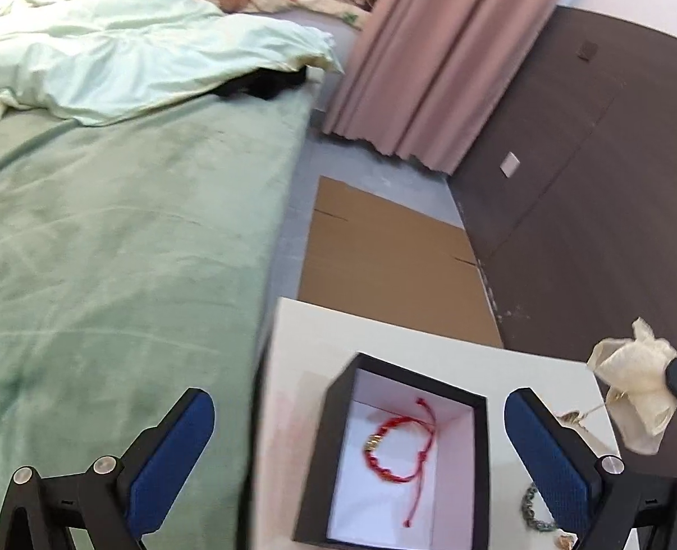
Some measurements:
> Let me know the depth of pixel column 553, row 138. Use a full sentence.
Measured from the camera, pixel column 553, row 138 is 1.01 m away.
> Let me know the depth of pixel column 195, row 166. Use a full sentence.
Measured from the camera, pixel column 195, row 166 is 0.37 m away.
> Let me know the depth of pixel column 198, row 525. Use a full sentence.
Measured from the camera, pixel column 198, row 525 is 0.15 m away.
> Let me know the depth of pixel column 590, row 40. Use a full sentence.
Measured from the camera, pixel column 590, row 40 is 0.83 m away.
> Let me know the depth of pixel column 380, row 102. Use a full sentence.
Measured from the camera, pixel column 380, row 102 is 1.42 m away.
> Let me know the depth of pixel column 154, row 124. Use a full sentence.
Measured from the camera, pixel column 154, row 124 is 0.40 m away.
